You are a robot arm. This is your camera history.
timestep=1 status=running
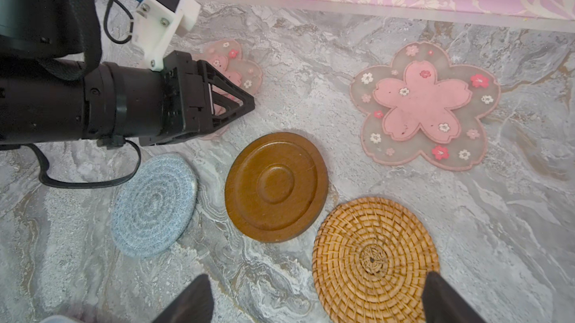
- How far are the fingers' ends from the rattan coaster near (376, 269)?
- Estimated at 159mm.
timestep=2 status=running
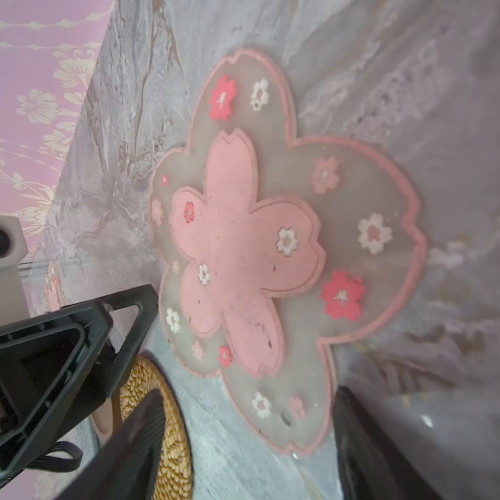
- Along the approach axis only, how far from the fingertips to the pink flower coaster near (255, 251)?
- 44mm along the approach axis.
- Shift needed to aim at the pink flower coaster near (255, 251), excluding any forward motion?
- It needs 6mm to the right and 31mm up.
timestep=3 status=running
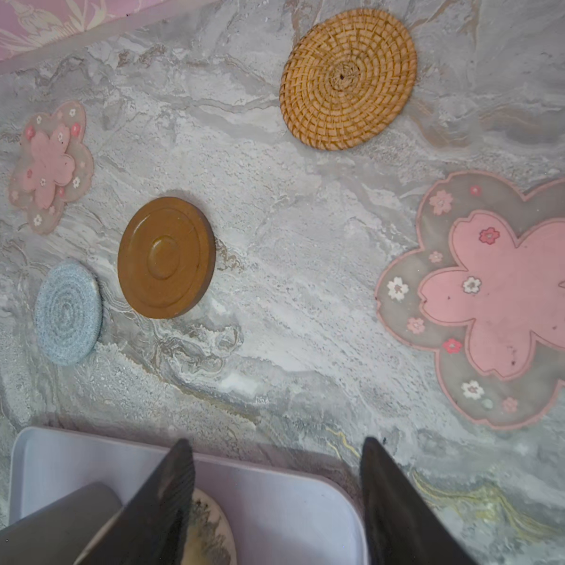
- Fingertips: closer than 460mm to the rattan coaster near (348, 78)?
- Yep.
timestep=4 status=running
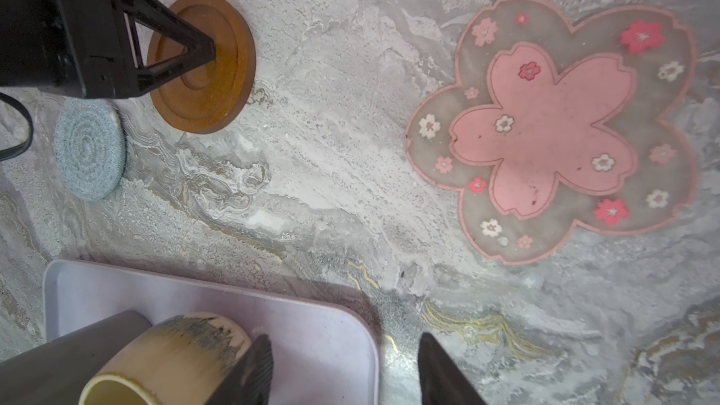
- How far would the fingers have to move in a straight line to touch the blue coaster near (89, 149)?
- About 339mm from the blue coaster near (89, 149).
